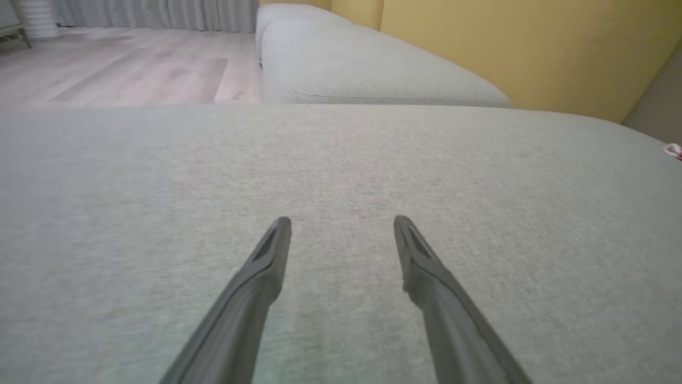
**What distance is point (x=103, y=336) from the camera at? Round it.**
0.09 meters

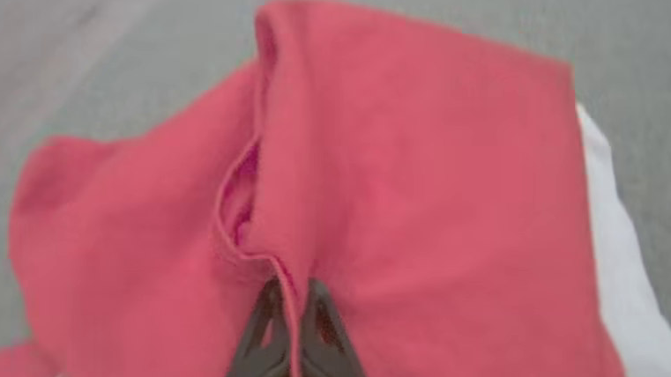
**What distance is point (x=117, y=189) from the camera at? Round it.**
0.13 meters

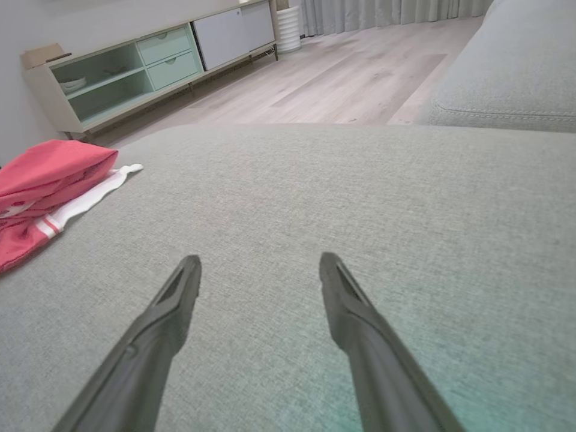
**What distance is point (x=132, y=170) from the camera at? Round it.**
0.33 meters

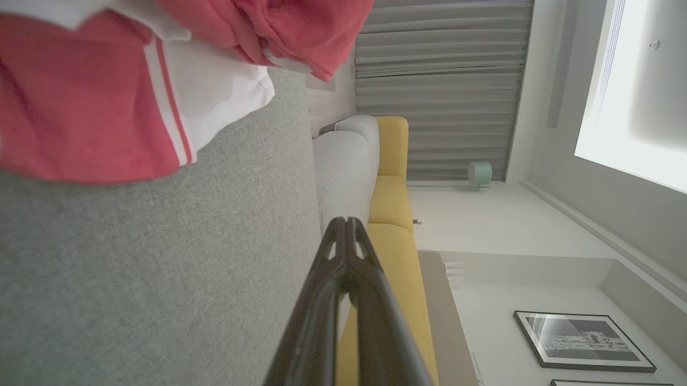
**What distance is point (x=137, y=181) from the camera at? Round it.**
0.11 meters

